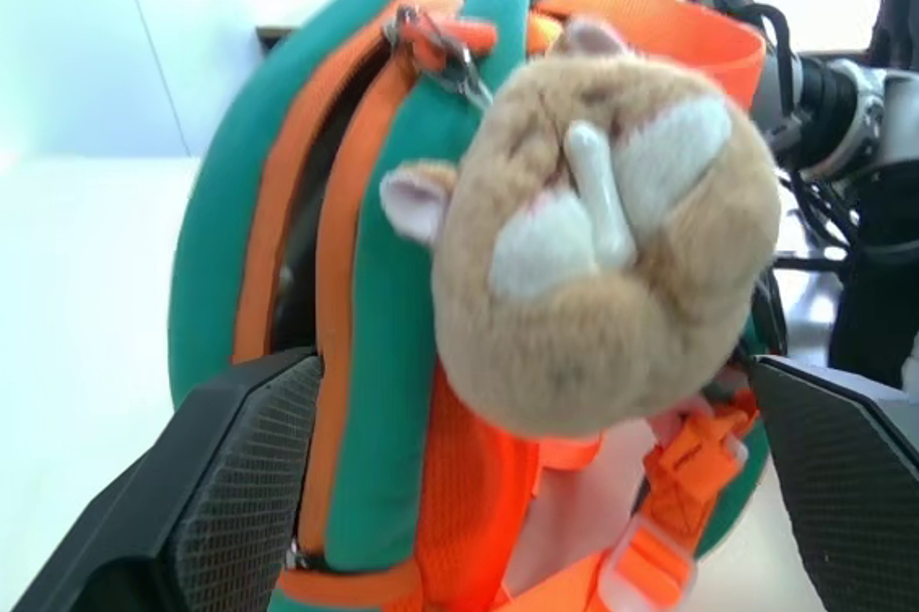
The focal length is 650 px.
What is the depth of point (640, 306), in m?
0.11
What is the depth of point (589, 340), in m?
0.11
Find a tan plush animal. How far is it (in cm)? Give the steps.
Pixel: (599, 231)
Edge pixels: (444, 365), (744, 115)
Apparent size = sqrt((744 - 444)^2 + (365 - 115)^2) = 391 px
True size: about 7.0 cm
Distance from the camera = focal length * true size / apparent size = 650 * 7.0 / 391 = 11.6 cm
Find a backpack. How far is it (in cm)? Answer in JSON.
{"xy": [418, 495], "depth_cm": 16.8}
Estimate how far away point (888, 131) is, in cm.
33.3
